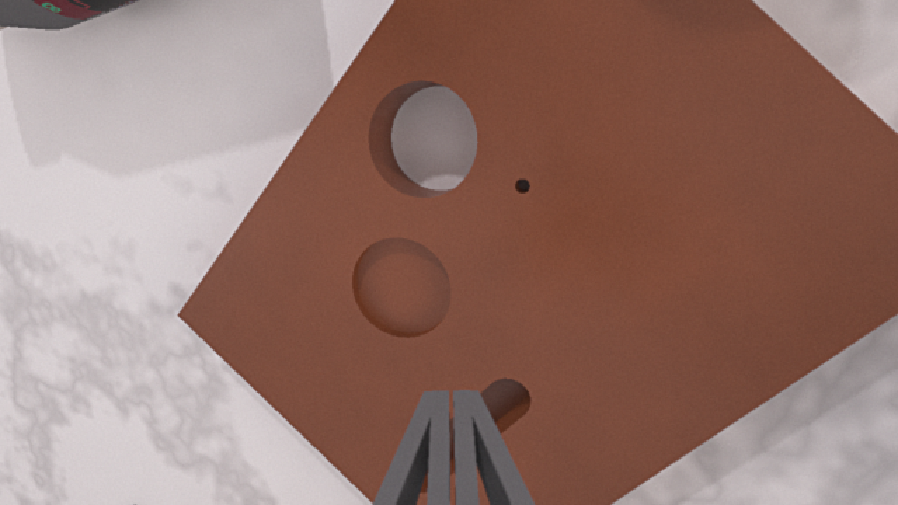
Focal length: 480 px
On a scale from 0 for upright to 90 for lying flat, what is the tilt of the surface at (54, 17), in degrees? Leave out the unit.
6
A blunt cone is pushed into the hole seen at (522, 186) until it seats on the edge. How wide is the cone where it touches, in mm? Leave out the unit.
4
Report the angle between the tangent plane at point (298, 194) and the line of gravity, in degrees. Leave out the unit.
90
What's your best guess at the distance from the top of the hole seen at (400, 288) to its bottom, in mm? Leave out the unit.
4
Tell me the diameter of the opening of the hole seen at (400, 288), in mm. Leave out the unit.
31
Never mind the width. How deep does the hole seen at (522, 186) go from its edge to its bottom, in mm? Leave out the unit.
8
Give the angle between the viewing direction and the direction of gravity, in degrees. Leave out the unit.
21
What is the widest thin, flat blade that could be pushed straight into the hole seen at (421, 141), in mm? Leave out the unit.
31
